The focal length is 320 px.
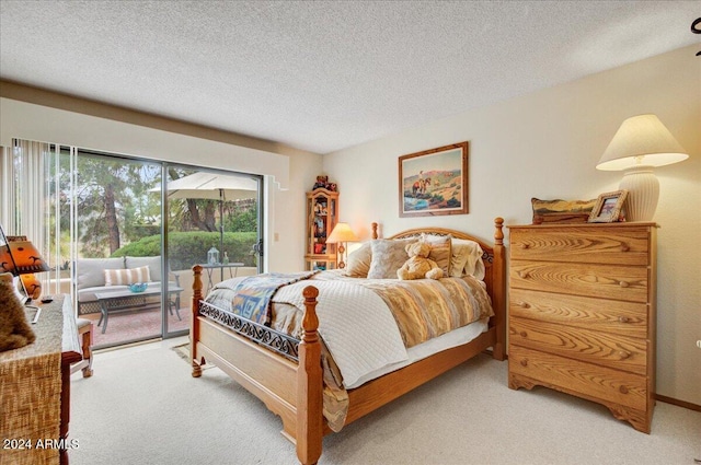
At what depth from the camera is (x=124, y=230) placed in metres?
3.42

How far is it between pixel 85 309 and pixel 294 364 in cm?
285

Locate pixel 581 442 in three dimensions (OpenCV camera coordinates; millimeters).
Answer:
(1291, 1178, 1804)

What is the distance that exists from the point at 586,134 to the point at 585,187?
43 cm

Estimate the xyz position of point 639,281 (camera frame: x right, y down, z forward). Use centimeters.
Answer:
(172, 29, 192)

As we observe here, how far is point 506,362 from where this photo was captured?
295 cm

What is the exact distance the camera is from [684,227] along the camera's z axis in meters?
2.19

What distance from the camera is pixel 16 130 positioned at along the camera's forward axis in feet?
8.65

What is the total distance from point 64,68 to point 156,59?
78cm

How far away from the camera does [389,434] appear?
1.87m

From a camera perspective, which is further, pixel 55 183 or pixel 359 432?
pixel 55 183

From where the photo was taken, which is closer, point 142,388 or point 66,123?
point 142,388

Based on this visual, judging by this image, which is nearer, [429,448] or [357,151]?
[429,448]

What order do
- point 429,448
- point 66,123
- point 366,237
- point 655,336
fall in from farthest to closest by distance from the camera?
point 366,237 → point 66,123 → point 655,336 → point 429,448

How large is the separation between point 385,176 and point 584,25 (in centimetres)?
246

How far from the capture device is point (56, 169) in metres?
2.94

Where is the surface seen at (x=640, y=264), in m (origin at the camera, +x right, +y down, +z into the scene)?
(1.72, 0.19, 1.92)

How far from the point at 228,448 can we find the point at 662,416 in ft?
8.82

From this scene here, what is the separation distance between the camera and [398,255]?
307 centimetres

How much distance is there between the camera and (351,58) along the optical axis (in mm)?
2318

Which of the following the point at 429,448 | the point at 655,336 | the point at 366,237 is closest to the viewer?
the point at 429,448

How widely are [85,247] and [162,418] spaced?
2.11 m

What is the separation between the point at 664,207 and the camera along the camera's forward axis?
7.42ft
